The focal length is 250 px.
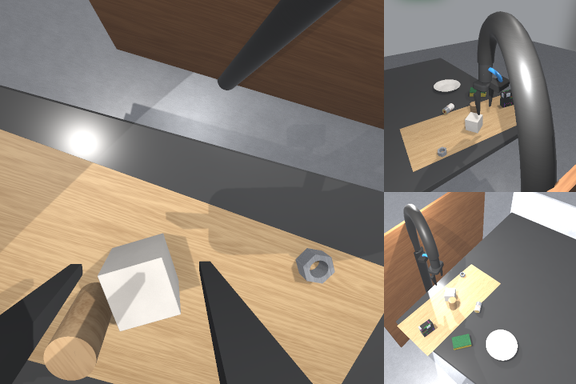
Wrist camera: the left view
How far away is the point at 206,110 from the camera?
1126mm

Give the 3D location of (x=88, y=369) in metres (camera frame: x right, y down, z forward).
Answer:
(-0.090, 0.154, 0.210)

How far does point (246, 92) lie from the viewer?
3.700 feet

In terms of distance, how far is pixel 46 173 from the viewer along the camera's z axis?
251 mm

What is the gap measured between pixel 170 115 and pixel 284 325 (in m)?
0.972

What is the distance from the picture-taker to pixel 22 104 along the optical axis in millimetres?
236

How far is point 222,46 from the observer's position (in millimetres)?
754

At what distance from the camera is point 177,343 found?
30.7 centimetres

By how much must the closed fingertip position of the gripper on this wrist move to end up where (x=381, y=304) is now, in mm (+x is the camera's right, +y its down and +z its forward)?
(259, 94, 178)

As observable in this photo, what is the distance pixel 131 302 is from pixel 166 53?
95.9 centimetres

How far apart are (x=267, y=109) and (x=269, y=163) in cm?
97.8

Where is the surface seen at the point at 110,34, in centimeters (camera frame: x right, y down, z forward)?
(-29.9, -57.5, 89.1)

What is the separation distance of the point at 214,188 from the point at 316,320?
0.211 metres

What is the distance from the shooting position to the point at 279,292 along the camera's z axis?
305 millimetres

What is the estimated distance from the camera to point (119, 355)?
303 millimetres

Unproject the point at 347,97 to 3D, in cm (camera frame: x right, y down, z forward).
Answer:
(54.6, -33.6, 92.1)

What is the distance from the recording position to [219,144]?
1163 mm

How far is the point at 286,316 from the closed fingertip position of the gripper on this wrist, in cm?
24.7

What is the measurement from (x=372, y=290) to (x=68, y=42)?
1264 mm

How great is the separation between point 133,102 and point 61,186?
0.930 metres
